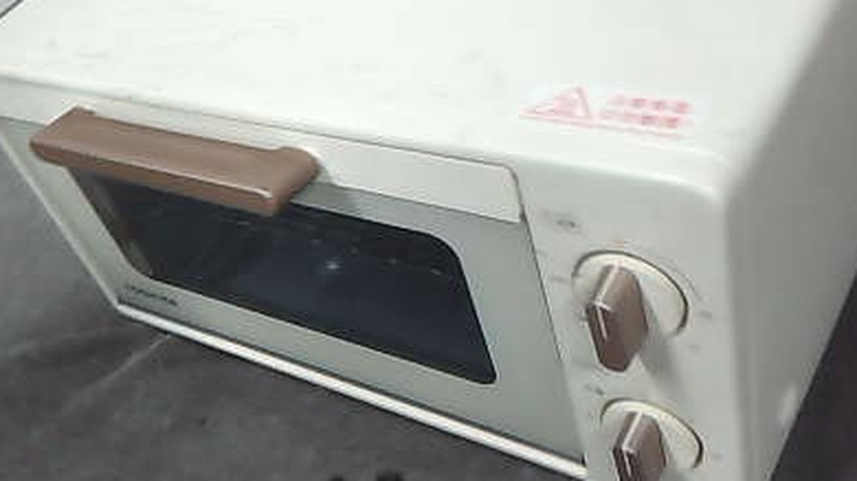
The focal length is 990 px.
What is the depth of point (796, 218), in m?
0.312
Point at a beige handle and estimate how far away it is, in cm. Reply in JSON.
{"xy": [258, 181], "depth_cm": 34.3}
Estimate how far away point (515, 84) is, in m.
0.314
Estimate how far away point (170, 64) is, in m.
0.389
